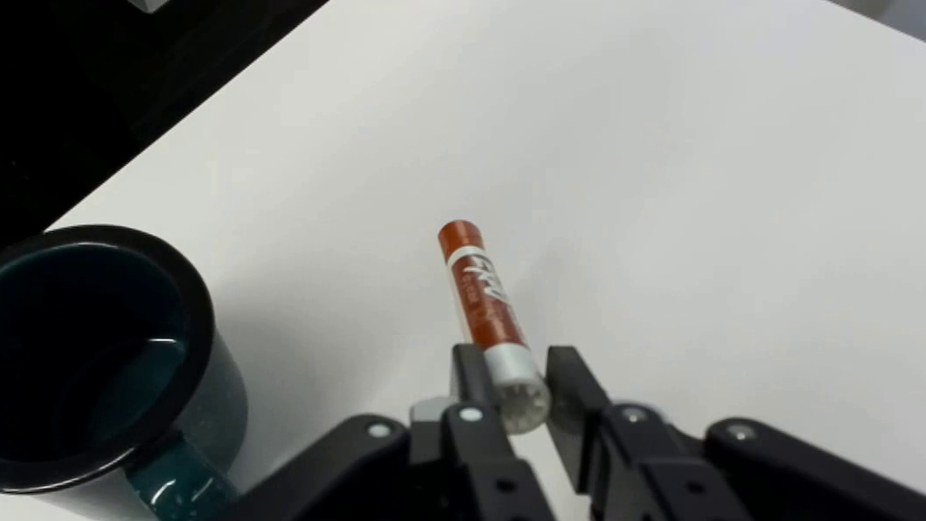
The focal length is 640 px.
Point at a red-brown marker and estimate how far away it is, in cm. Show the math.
Position in the image: (486, 300)
Opposite edges: (467, 335), (514, 316)
Apparent size = sqrt((514 - 467)^2 + (335 - 316)^2) = 51 px
Real size: about 1.6 cm
Distance from the camera = focal length * real size / apparent size = 640 * 1.6 / 51 = 20.1 cm
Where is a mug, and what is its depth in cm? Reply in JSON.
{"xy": [218, 407], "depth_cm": 25.2}
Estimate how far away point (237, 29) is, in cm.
152.7
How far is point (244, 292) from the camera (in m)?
0.341
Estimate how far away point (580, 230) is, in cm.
36.0
